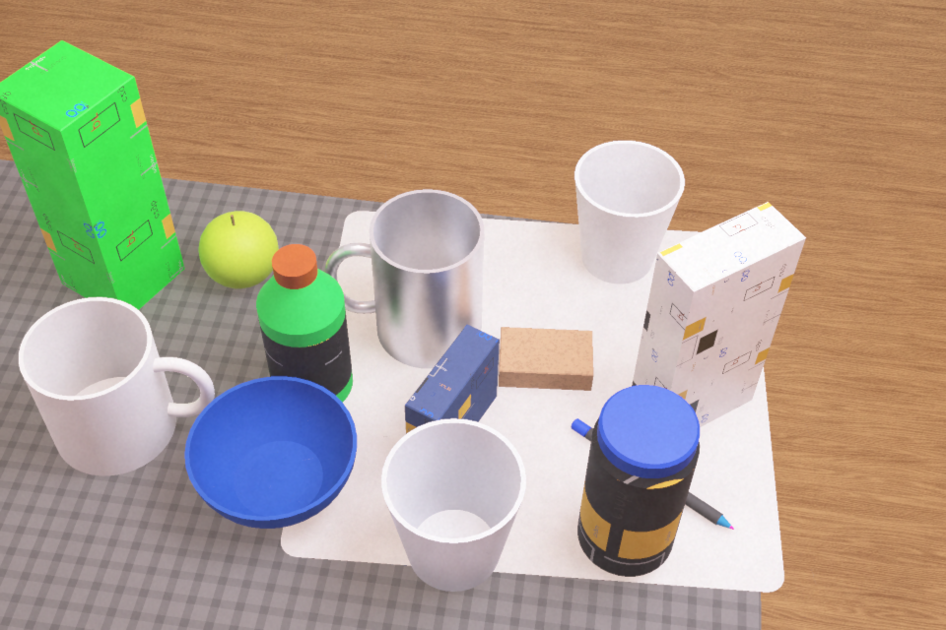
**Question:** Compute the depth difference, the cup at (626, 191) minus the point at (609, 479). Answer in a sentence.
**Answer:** Behind the point at (609, 479), at a greater camera distance, sits the cup at (626, 191), by 257 millimeters.

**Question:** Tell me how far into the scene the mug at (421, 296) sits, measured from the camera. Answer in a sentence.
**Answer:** The depth of the mug at (421, 296) is 857 millimeters.

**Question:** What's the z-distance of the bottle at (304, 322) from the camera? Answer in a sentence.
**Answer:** The bottle at (304, 322) lies at roughly 817 millimeters from the camera.

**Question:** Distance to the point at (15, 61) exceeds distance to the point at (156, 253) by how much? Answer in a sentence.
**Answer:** The depth of the point at (15, 61) exceeds that of the point at (156, 253) by 1296 millimeters.

